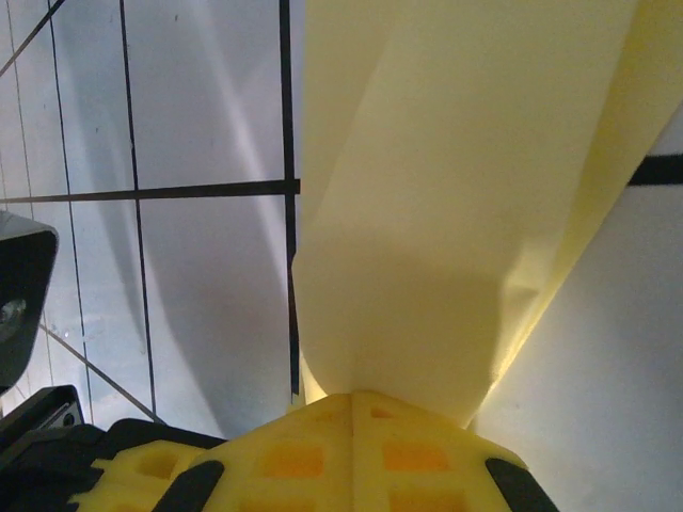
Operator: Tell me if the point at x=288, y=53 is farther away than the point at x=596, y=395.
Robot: yes
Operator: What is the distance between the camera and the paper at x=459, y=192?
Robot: 71 millimeters
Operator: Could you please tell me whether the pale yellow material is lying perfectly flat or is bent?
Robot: It is bent, with visible creases and curves.
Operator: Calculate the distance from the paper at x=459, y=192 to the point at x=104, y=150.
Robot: 187 millimeters
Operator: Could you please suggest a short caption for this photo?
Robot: Gripper at a yellow sheet
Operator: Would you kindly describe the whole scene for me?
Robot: A yellow and black gripper reaches in from the bottom of the view, right up against a pale yellow sheet that looks like paper. Beneath is a shiny white surface crossed by black lines in a grid. A dark object with a light edge is partly visible on the left.
